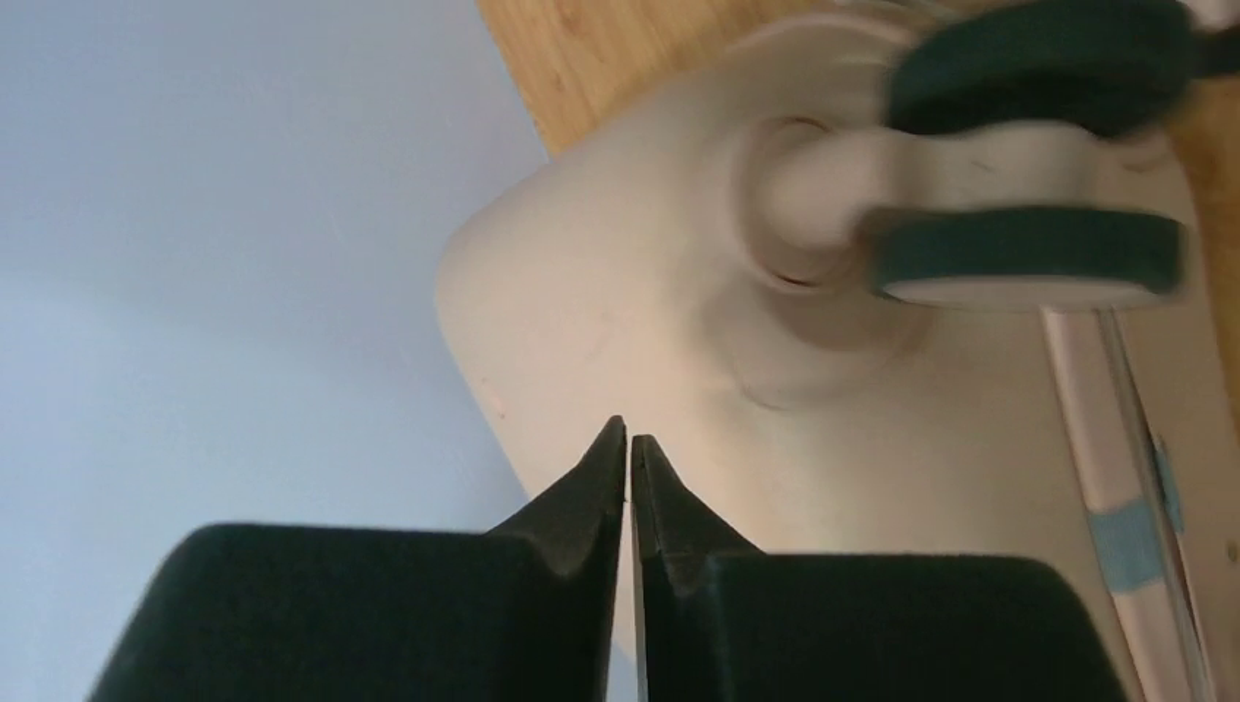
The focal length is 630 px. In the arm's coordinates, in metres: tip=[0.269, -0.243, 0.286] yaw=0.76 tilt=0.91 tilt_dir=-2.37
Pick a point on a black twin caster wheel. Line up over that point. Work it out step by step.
Black twin caster wheel: at (1074, 62)
Spot straight below the gripper: (799, 326)
Gap right in the picture ≈ 0.025 m
Gap up in the picture ≈ 0.077 m
Picture right, in the arm's axes = (cos(yaw), sin(yaw)) = (cos(0.76), sin(0.76)) = (0.725, 0.689)
Picture up, in the arm's axes = (-sin(yaw), cos(yaw)) = (-0.689, 0.725)
Move = gap right × picture right + gap up × picture up = 0.025 × (0.725, 0.689) + 0.077 × (-0.689, 0.725) = (-0.035, 0.073) m
New position = tip + move = (0.269, -0.243) + (-0.035, 0.073) = (0.234, -0.170) m
Distance to move = √((-0.035)² + 0.073²) = 0.081 m
Already lined up (within 0.02 m)? 0.081 ≥ 0.02, so no
